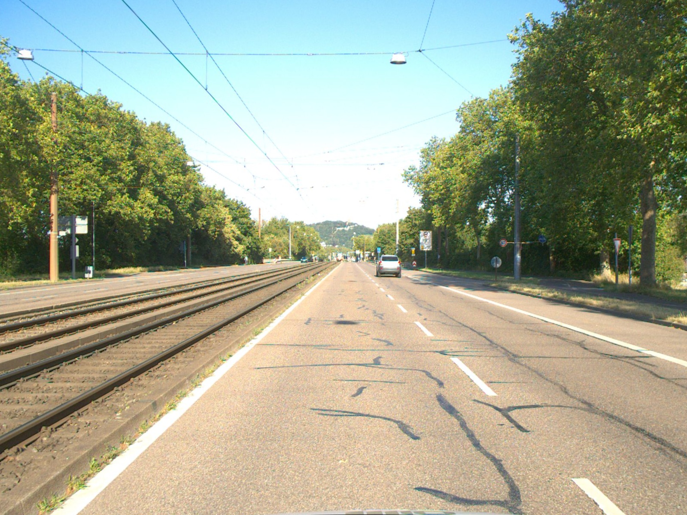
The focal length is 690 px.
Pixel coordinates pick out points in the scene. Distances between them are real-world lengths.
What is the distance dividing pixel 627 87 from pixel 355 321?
1083cm

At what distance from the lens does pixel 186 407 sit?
23.0 ft

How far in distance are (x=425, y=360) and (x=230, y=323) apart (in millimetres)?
7274

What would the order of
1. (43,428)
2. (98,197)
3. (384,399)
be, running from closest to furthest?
1. (43,428)
2. (384,399)
3. (98,197)

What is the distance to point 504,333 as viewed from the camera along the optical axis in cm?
1410

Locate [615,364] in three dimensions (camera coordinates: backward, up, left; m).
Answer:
(-10.09, -1.50, -4.00)

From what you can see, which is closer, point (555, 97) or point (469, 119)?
point (555, 97)

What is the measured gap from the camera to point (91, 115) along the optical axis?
62.1 m

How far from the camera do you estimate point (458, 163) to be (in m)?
73.0

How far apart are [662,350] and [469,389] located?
5.39m

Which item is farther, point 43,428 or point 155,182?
point 155,182

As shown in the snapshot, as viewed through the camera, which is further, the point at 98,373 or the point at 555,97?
the point at 555,97

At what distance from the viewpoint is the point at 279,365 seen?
31.9 ft

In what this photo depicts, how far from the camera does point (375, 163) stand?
5217cm

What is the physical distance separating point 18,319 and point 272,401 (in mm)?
12362

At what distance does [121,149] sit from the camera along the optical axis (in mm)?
68758

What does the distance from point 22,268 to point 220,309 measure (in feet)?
164

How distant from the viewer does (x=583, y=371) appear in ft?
31.0

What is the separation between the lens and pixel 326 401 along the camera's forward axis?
7.36 metres

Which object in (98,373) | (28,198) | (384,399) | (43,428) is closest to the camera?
(43,428)

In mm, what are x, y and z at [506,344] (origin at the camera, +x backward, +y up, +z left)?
(-12446, -1495, -2940)

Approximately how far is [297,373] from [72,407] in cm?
289

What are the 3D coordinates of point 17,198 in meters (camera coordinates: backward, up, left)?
(-41.88, 3.38, 19.42)
